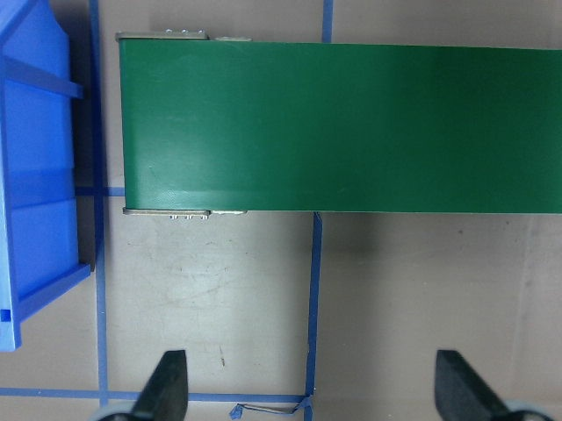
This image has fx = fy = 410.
From the camera, the surface at column 122, row 351 is more distant than the surface at column 251, row 67 by 10.5 cm.
By my estimate, the surface at column 246, row 73 is 36.3 cm from the camera.
Of the surface at column 480, row 407 and the surface at column 405, row 225, the lower depth value goes to the surface at column 480, row 407.
Along the camera's viewing axis, the surface at column 154, row 249 is 45.1 cm out.
The distance from the camera to the surface at column 61, row 209 is 40.5 cm.
